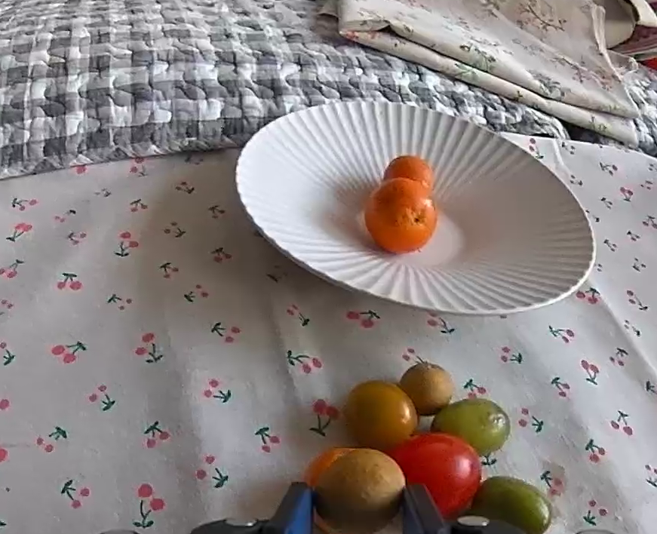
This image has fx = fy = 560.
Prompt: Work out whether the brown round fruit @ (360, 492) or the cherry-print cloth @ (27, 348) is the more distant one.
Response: The cherry-print cloth.

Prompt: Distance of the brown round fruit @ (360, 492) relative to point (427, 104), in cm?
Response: 36.5 cm.

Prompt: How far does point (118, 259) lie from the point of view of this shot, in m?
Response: 0.303 m.

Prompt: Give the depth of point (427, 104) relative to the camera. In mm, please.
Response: 438 mm.

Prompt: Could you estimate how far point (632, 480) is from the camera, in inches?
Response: 9.2 in.

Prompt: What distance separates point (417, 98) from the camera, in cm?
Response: 43.7 cm.

